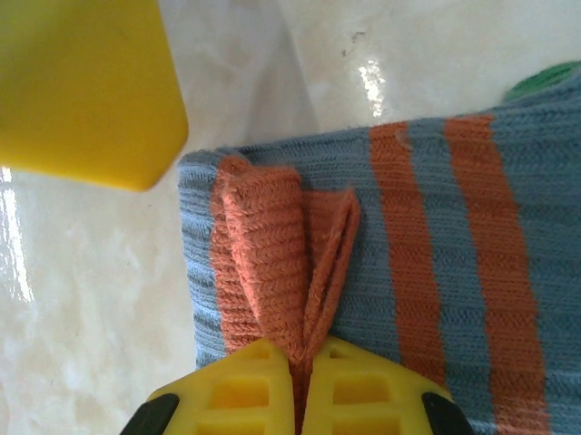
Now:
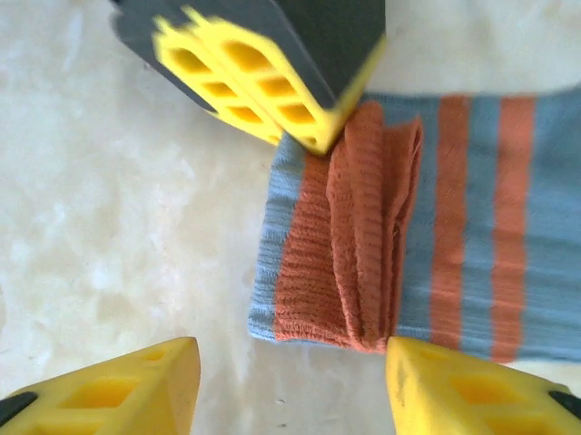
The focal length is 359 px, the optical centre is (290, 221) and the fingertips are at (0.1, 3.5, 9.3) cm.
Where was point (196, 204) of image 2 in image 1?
[145, 298]
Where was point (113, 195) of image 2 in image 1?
[73, 289]
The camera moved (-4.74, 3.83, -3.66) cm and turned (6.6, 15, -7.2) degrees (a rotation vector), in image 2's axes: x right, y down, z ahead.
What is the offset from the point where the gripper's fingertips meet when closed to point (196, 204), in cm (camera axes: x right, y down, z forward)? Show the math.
In image 1: (145, 298)
Lens distortion: small
Without the rotation = (145, 298) rotated by (-6.6, -15, 7.2) degrees = (-2, 330)
Parallax in x = -2 - 196 = -198 px
Pixels from centre = -2 - 290 = -292 px
Depth = (focal length * move right - pixels from centre * move ahead) / parallax = (359 * (-4.74) - (-292) * (-3.66)) / (-198) = (-1701.66 - 1068.72) / (-198) = -2770.38 / (-198) = 14.0 cm
Right of the camera = (x - centre x) * depth / focal length = (196 - 290) * 14.0 / 359 = -3.7 cm
Down from the camera = (y - centre y) * depth / focal length = (204 - 221) * 14.0 / 359 = -0.7 cm
Offset = (right, down, depth) - fingertips = (-3.7, -0.7, 14.0) - (0.1, 3.5, 9.3) = (-3.8, -4.2, 4.7) cm
Between the fingers? no
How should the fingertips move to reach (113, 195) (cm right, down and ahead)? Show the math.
In image 1: (73, 289)
Lens distortion: small
Without the rotation = (73, 289) rotated by (-6.6, -15, 7.2) degrees = (-106, 313)
Parallax in x = -106 - 113 = -219 px
Pixels from centre = -106 - 290 = -396 px
Depth = (focal length * move right - pixels from centre * move ahead) / parallax = (359 * (-4.74) - (-396) * (-3.66)) / (-219) = (-1701.66 - 1449.36) / (-219) = -3151.02 / (-219) = 14.4 cm
Right of the camera = (x - centre x) * depth / focal length = (113 - 290) * 14.4 / 359 = -7.1 cm
Down from the camera = (y - centre y) * depth / focal length = (195 - 221) * 14.4 / 359 = -1.0 cm
Offset = (right, down, depth) - fingertips = (-7.1, -1.0, 14.4) - (0.1, 3.5, 9.3) = (-7.2, -4.5, 5.1) cm
Between the fingers? no
